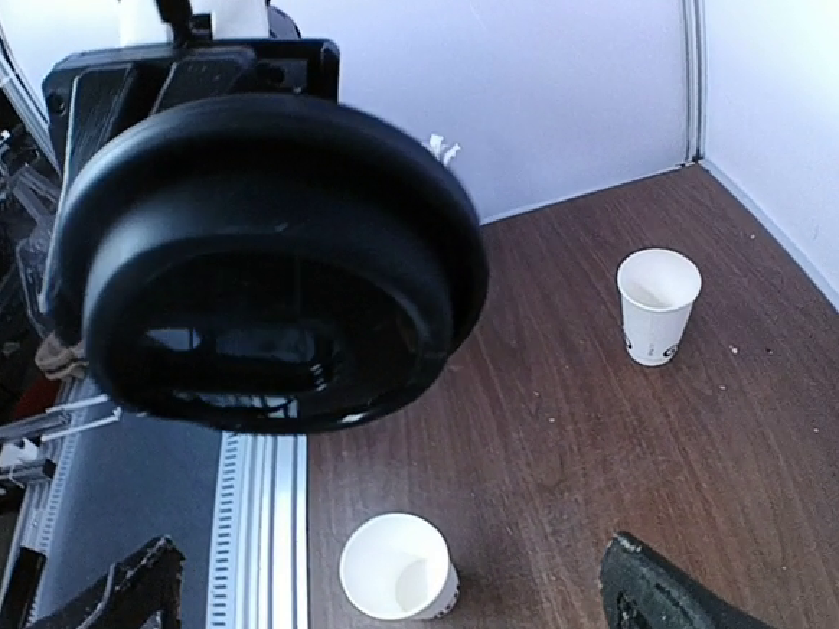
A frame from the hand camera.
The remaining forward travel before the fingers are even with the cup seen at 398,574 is 0.170 metres.
